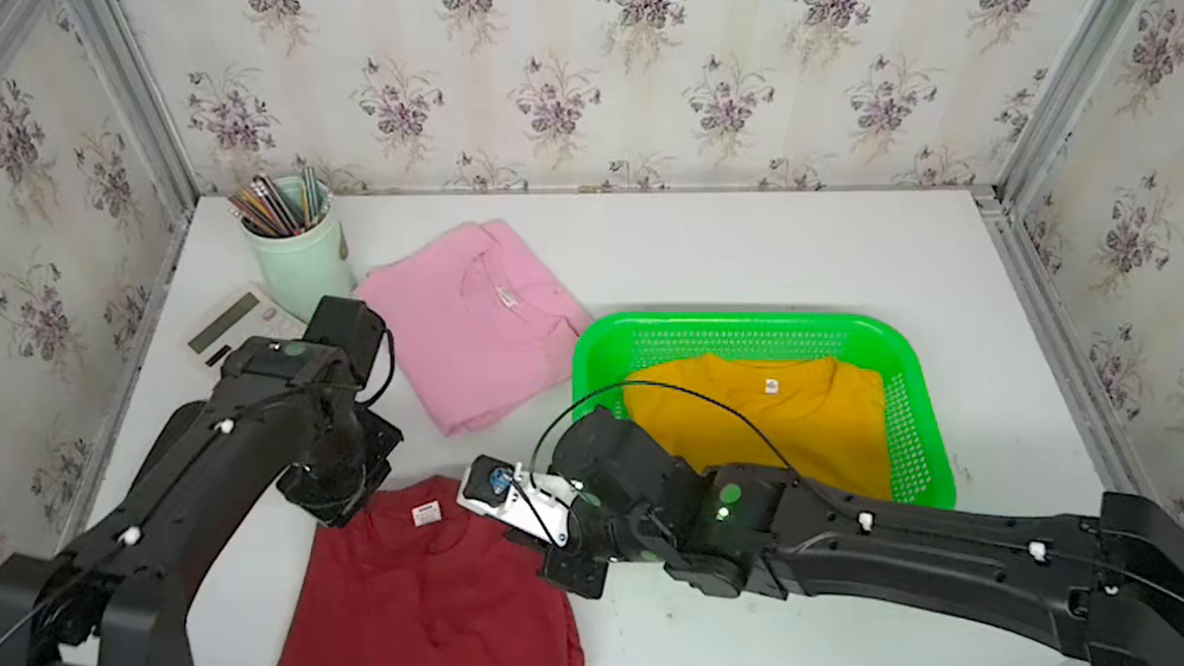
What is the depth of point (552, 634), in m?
0.78
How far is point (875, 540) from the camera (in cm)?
51.8
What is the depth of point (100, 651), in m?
0.41
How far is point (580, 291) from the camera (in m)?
1.13
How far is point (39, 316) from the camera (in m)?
0.94
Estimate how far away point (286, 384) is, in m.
0.59
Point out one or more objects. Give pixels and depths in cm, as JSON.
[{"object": "coloured pencils bunch", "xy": [265, 209], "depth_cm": 102.5}]
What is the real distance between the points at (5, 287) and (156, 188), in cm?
34.2
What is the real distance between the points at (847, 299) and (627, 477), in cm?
62.2
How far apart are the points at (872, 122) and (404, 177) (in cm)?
66.2
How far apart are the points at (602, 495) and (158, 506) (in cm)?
28.0
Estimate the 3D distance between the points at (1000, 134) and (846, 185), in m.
0.21
